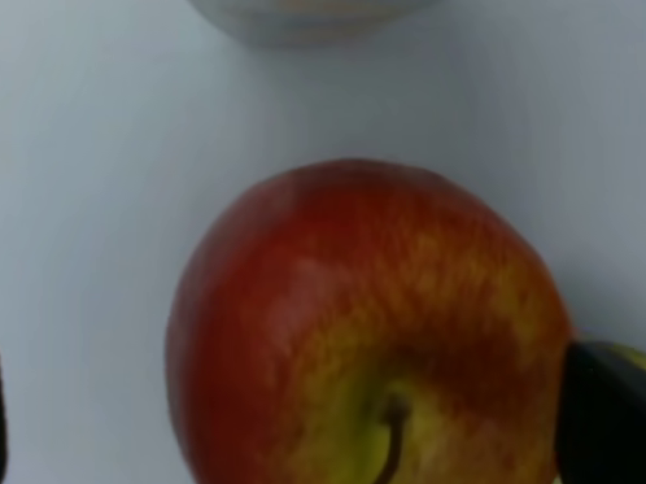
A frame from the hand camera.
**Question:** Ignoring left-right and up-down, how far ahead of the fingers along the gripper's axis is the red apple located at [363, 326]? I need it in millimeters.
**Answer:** 9 millimeters

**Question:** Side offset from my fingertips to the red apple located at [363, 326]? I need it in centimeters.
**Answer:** right by 1.2 centimeters

